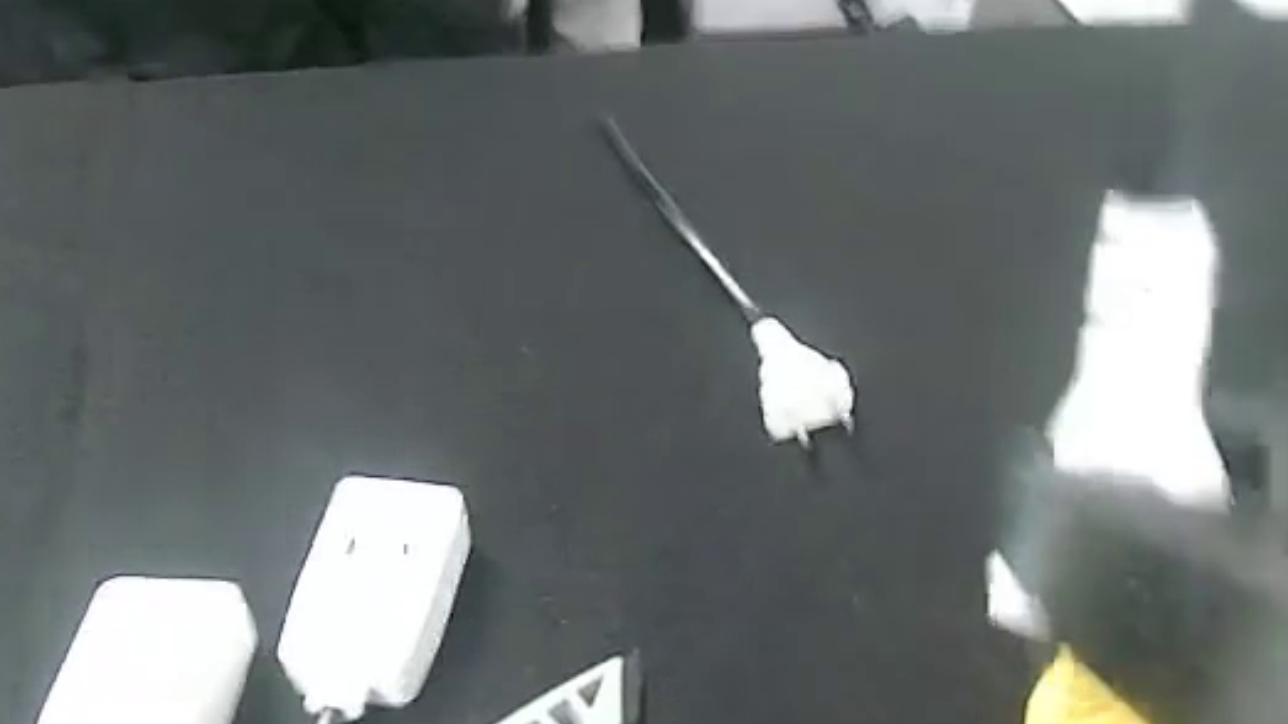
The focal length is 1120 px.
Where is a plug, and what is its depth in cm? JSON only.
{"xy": [804, 387], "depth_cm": 30.2}
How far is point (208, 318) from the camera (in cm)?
31.9
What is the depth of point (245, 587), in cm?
26.3
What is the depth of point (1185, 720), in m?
0.099
